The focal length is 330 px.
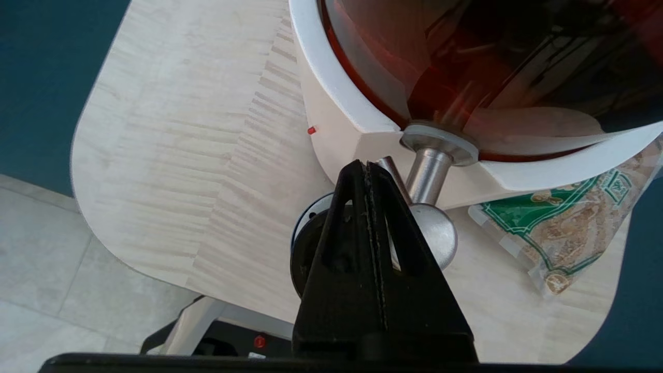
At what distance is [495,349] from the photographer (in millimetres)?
363

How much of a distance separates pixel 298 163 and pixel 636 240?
2.391ft

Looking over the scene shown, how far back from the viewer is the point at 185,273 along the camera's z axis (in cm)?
36.7

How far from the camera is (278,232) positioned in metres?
0.372

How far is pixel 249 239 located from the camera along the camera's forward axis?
0.371 m

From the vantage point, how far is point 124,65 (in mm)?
394

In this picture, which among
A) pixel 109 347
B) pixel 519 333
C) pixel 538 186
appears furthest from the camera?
pixel 109 347

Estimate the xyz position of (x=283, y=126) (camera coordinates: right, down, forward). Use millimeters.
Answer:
(-57, -72, 386)

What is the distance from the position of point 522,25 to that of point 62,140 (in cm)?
82.3

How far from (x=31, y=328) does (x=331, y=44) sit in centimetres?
156.8

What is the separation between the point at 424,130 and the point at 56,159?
2.560 feet

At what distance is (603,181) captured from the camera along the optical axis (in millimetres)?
315

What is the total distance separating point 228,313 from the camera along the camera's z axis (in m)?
0.880

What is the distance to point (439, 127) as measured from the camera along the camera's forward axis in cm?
13.3

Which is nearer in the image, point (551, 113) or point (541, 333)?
point (551, 113)

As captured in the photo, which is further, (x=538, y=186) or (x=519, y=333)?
(x=519, y=333)

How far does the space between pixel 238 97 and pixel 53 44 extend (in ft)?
1.908

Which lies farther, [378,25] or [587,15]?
[378,25]

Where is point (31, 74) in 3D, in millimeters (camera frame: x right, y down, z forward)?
(-611, -231, 673)

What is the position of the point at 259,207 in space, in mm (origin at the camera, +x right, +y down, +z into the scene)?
(-82, 22, 375)

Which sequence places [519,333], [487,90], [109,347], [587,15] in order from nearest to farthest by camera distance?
[587,15] → [487,90] → [519,333] → [109,347]

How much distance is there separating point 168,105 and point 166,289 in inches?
38.26

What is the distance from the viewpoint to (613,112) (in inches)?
4.03
